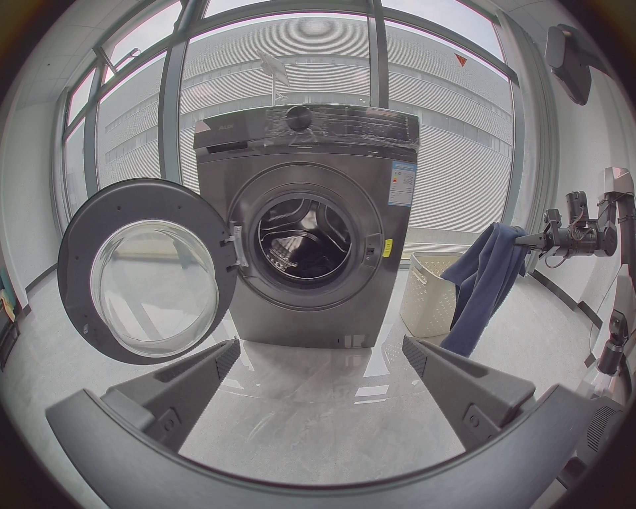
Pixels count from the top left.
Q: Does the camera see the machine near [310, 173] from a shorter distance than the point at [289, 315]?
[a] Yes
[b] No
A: [a] Yes
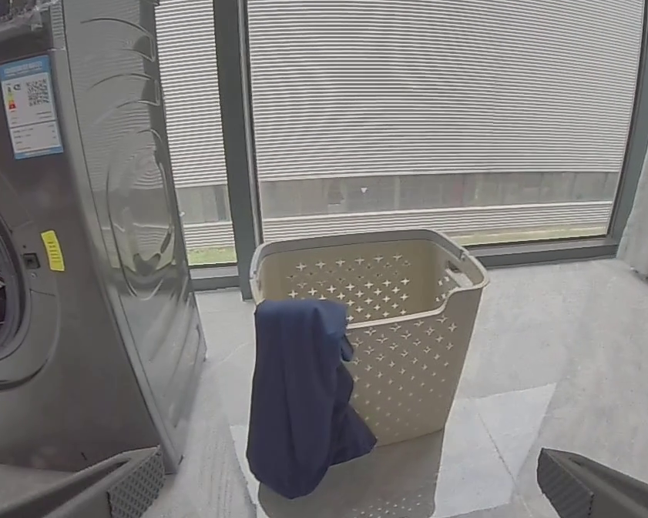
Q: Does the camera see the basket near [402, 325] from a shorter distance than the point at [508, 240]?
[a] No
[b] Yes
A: [b] Yes
